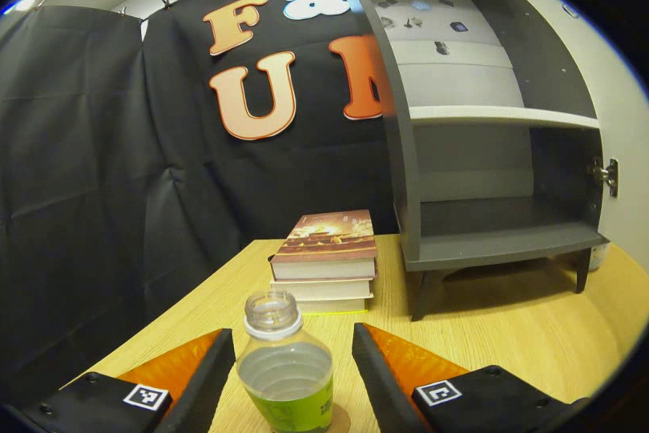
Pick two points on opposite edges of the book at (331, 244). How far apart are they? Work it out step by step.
Real span ≈ 16.6 cm
Edge pixels: (280, 245), (375, 244)
Apparent span = √((375 − 280)² + (245 − 244)²) = 95 px
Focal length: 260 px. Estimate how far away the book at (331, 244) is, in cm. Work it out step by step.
Depth = focal length × real span / apparent span = 260 × 16.6 / 95 = 45.4 cm
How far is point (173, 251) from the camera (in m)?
0.855
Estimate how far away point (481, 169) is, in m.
0.429
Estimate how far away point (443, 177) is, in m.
0.467
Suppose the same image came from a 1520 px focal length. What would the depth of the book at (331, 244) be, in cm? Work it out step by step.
Depth = focal length × real span / apparent span = 1520 × 16.6 / 95 = 265.6 cm
